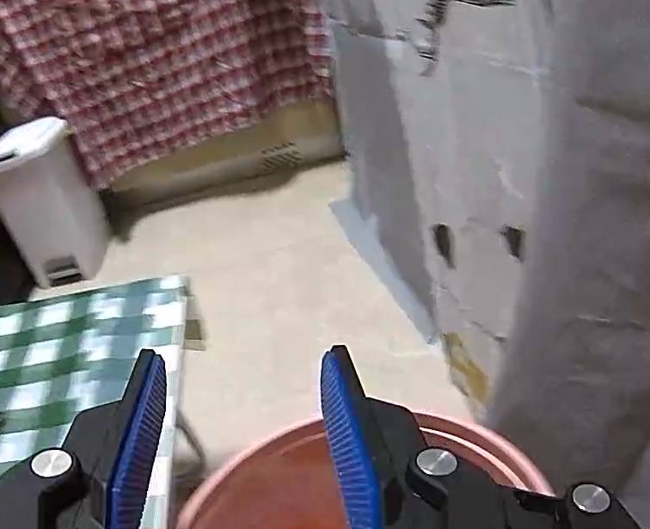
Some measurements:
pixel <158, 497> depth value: 0.30 meters
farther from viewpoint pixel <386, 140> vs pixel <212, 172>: pixel <212, 172>
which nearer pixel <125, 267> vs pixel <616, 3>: pixel <616, 3>
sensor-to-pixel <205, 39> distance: 1.08 meters
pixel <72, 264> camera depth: 1.10 meters
